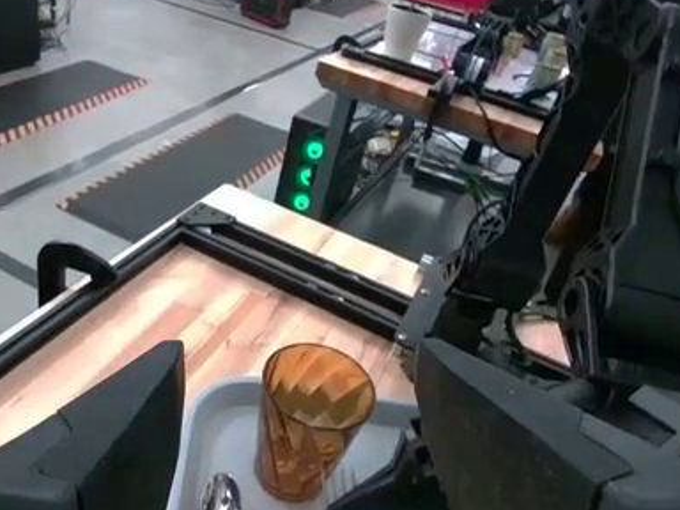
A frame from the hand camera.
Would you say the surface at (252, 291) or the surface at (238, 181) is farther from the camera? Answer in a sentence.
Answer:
That would be the surface at (238, 181).
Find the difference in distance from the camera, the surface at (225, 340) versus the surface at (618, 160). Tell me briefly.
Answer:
22.4 cm farther.
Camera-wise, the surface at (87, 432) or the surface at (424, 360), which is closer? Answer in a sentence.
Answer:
The surface at (87, 432) is in front.
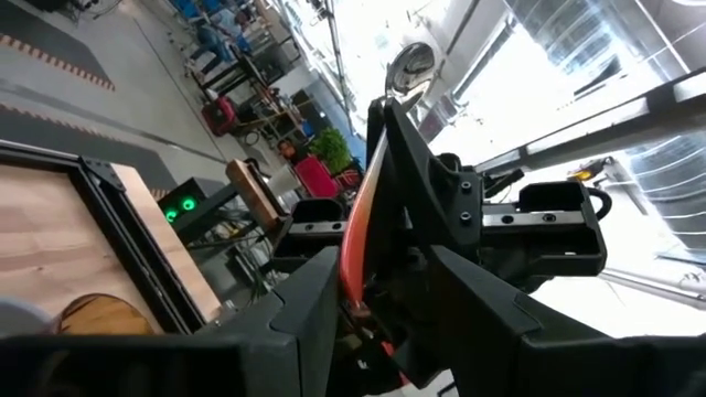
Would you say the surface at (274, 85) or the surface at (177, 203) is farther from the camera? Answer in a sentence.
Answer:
That would be the surface at (274, 85).
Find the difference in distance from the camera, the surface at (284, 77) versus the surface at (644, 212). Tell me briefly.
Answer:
290.1 cm farther.
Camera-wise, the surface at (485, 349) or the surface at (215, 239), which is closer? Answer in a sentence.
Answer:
The surface at (485, 349) is in front.
